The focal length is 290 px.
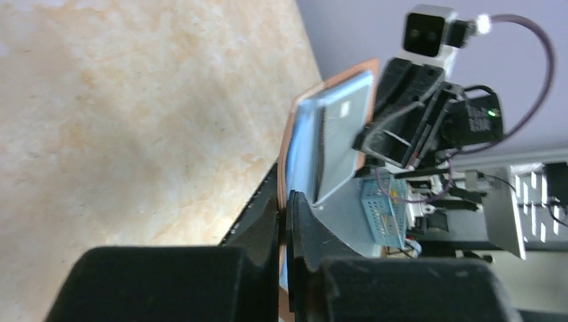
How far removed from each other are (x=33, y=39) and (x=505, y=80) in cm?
78.3

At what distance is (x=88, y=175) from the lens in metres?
0.22

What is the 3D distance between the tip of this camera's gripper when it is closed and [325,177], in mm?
74

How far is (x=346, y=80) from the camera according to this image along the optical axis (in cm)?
19.4

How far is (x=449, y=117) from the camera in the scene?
333mm

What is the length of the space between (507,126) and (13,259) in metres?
0.87

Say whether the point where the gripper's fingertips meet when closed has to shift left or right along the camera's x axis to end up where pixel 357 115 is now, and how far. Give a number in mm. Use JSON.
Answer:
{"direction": "right", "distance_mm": 51}

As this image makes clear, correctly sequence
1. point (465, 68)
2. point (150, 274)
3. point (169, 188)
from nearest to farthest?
point (150, 274), point (169, 188), point (465, 68)

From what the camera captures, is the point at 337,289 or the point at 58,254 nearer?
the point at 337,289

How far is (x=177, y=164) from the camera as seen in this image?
297 millimetres

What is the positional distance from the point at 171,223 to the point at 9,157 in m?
0.13

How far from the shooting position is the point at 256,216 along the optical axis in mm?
400

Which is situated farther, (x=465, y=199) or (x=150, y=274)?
(x=465, y=199)

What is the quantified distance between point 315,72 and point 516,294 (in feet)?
15.70

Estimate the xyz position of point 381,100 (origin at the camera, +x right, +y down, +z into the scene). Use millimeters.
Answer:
(85, -55, 266)

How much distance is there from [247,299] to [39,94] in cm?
24.3

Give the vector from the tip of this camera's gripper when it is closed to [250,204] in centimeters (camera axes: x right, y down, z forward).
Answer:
(-5.3, 3.9, 24.6)

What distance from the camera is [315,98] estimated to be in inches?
6.79

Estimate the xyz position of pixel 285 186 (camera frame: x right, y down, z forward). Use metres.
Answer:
(-0.001, 0.012, 0.133)

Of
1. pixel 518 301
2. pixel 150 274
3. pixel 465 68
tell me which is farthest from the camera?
pixel 518 301

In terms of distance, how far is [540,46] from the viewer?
56.9cm

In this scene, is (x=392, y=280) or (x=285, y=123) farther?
(x=285, y=123)

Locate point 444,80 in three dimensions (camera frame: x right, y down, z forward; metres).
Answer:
(0.155, -0.080, 0.287)

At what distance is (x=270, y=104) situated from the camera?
0.48 m

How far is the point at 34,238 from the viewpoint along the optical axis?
0.616ft

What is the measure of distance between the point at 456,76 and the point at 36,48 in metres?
0.73

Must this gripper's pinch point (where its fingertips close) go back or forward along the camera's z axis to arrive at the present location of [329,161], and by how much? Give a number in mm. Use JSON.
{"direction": "forward", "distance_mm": 62}
